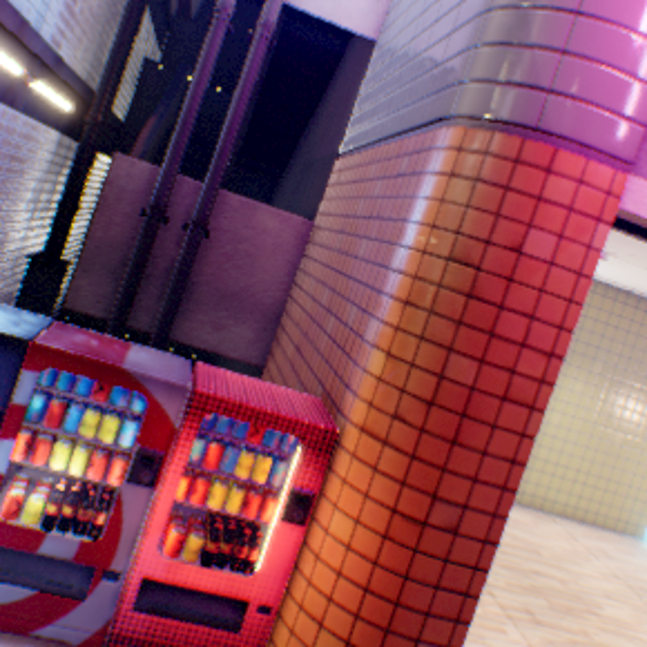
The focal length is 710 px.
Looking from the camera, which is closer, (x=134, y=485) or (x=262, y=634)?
(x=134, y=485)

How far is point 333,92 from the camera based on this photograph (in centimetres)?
1175

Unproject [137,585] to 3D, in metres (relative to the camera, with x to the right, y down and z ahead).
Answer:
(-1.32, 1.85, 5.32)

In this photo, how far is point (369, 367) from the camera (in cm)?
532

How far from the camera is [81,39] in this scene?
896 cm

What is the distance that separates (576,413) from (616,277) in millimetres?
3225

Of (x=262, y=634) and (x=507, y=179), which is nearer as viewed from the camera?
(x=507, y=179)

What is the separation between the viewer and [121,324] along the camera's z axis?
8.87 metres

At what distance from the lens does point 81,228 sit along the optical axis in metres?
14.6

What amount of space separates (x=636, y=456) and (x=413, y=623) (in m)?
10.3

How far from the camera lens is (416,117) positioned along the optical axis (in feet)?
19.9

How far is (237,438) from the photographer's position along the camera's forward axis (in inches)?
214

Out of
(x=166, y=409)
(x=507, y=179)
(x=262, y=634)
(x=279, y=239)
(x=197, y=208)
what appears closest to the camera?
(x=507, y=179)

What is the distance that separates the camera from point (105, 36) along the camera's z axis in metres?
10.4

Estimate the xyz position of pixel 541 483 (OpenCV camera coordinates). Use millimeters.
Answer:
(4094, 2931, 13517)

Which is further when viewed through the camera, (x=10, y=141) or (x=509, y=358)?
(x=10, y=141)

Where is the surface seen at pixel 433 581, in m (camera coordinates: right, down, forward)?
(0.76, 1.74, 5.01)

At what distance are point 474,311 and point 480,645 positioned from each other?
437cm

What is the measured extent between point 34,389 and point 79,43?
18.1ft

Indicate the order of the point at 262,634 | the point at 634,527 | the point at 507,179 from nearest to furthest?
the point at 507,179
the point at 262,634
the point at 634,527

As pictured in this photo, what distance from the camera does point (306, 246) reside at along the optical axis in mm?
9481

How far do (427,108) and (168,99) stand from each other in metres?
8.68

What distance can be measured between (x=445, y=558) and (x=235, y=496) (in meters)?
1.59
